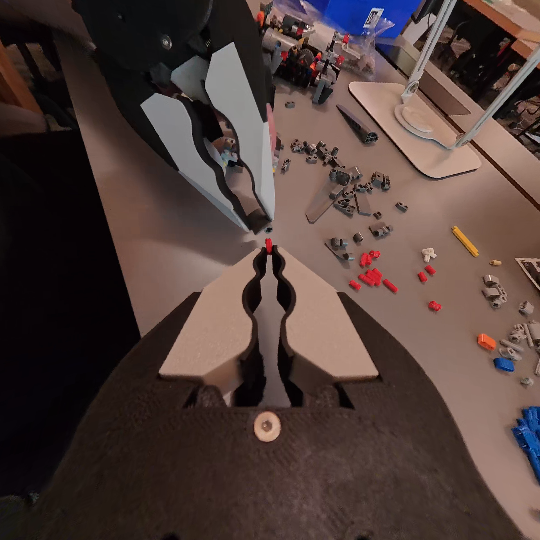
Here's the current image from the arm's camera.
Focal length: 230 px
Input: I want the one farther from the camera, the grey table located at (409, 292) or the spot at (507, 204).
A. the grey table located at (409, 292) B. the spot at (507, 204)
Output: B. the spot at (507, 204)
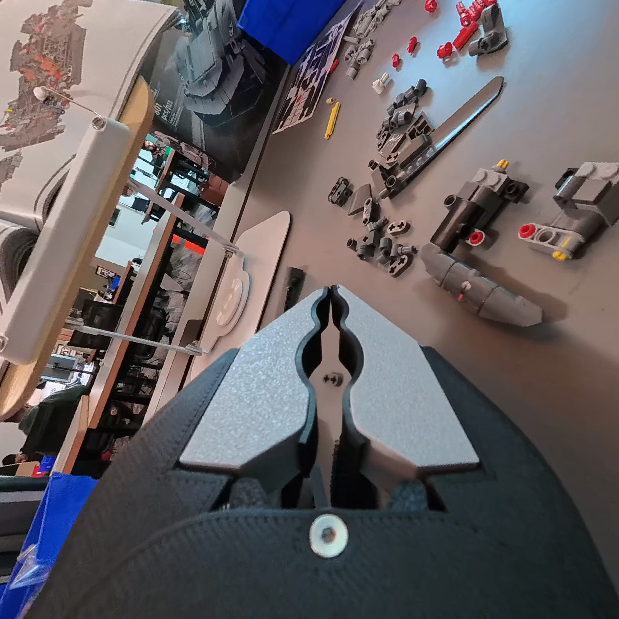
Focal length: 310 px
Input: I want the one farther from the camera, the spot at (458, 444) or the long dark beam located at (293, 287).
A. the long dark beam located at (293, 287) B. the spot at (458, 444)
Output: A. the long dark beam located at (293, 287)
